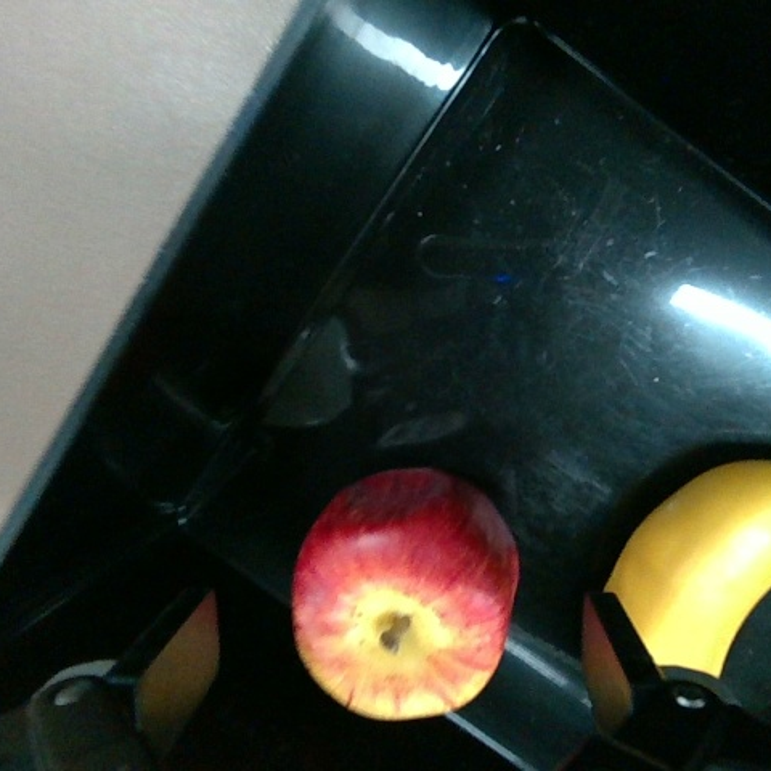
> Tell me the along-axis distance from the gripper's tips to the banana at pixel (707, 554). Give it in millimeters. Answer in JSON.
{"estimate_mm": 24}
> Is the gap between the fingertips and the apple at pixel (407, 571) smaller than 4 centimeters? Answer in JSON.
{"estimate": true}
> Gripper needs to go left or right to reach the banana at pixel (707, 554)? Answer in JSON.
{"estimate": "right"}
